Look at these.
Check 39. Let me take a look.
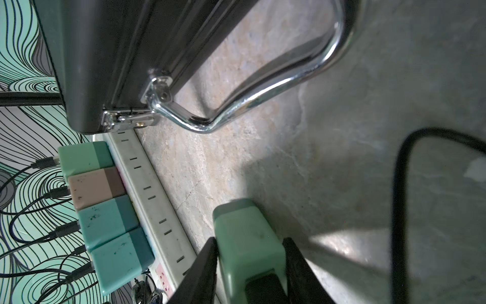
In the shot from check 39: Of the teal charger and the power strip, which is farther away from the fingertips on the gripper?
The teal charger
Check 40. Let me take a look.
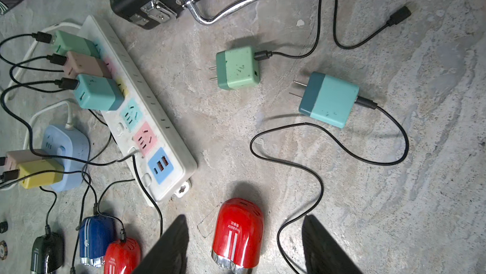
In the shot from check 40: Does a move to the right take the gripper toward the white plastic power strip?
Nope
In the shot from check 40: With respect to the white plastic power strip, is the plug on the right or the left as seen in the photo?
Right
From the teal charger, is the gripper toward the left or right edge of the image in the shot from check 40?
Right
